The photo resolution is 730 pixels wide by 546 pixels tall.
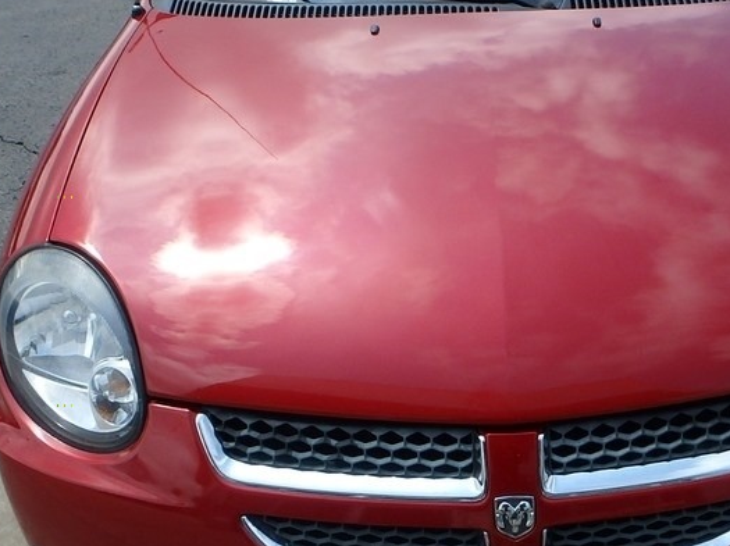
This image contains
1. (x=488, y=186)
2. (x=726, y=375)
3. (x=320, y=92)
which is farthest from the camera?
(x=320, y=92)

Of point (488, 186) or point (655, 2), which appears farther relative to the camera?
point (655, 2)

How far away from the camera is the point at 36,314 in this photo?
1.71 meters

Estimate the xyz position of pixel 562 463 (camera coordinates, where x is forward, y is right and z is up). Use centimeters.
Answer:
(145, 28, -27)

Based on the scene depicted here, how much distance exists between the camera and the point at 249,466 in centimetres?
151

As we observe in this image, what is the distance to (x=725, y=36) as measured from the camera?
2.02 metres

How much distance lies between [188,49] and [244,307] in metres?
0.86

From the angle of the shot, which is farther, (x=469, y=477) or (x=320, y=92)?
(x=320, y=92)

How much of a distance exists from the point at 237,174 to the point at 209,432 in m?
0.48

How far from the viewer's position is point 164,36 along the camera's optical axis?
7.54 ft

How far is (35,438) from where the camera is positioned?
167 cm

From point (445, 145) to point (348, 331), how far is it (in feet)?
1.46

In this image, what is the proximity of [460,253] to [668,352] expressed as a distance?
340 mm

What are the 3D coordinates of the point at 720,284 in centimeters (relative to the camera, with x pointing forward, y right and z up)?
(148, 52, -2)

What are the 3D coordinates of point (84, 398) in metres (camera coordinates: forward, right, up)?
(1.64, -0.42, -0.19)

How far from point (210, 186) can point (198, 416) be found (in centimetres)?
42

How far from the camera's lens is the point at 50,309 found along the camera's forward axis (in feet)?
5.56

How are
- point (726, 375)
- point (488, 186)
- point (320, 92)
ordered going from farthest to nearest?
point (320, 92), point (488, 186), point (726, 375)

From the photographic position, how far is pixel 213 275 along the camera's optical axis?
1.61 meters

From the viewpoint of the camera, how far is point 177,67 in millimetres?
2158

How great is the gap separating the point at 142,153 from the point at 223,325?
0.49 meters

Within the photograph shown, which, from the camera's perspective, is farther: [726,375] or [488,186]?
[488,186]

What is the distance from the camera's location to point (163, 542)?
61.7 inches
